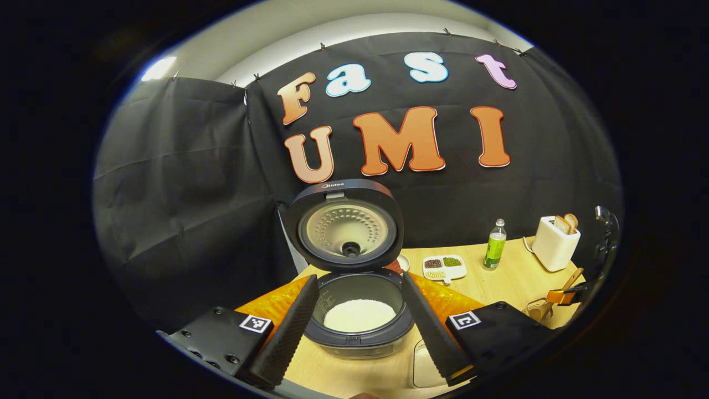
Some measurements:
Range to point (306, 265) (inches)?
48.3 inches
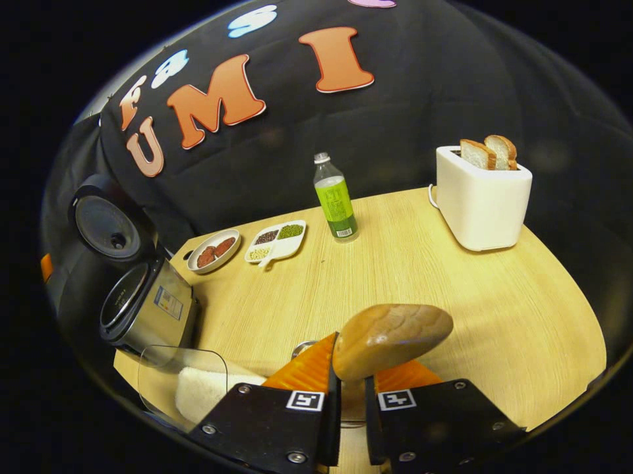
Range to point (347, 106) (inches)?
17.5 inches
